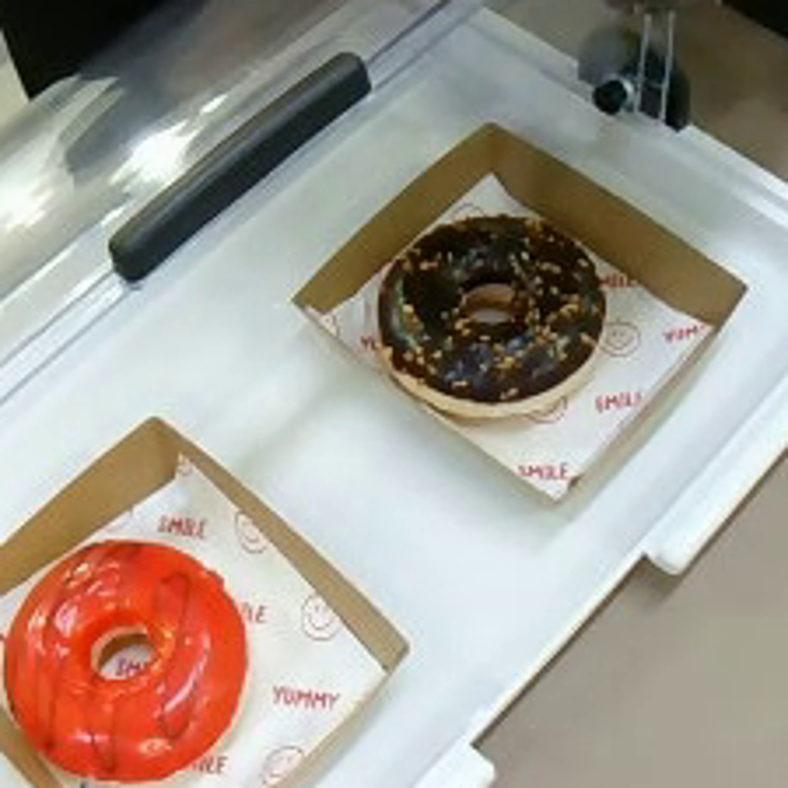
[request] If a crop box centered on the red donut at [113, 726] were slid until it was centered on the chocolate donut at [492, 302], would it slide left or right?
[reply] Right
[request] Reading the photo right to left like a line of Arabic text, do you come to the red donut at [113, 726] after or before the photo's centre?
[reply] After
